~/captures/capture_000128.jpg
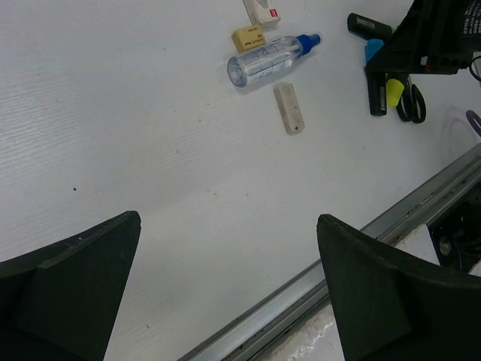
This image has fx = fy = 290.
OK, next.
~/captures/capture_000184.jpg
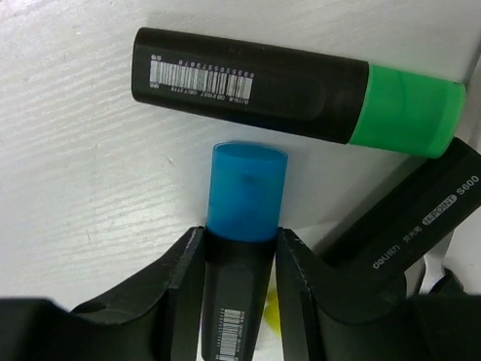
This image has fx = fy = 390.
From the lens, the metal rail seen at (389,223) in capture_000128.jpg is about 41.0 centimetres away.
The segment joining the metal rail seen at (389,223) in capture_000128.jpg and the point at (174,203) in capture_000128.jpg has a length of 30.8 centimetres.
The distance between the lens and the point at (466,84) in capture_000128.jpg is 54.2 centimetres.
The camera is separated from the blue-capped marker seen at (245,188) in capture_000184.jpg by 12.8 centimetres.
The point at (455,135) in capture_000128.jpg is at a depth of 50.6 centimetres.
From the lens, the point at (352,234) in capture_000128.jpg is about 11.1 centimetres away.
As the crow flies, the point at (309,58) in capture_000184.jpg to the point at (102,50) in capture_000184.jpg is 6.8 centimetres.
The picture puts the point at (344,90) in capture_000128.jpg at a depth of 38.8 centimetres.
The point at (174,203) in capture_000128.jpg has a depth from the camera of 27.0 centimetres.
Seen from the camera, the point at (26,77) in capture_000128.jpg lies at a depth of 22.6 centimetres.
